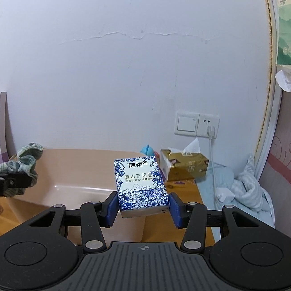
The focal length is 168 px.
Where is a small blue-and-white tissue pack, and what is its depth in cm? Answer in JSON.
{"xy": [140, 184], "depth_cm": 14.1}
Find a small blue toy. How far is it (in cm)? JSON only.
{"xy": [148, 149], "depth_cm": 54.7}
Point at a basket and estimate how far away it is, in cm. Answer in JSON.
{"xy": [74, 178], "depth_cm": 42.3}
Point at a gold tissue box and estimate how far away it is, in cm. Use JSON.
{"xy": [184, 166], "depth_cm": 47.3}
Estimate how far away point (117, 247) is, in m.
0.06
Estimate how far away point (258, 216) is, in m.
0.43
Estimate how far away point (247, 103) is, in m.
0.55
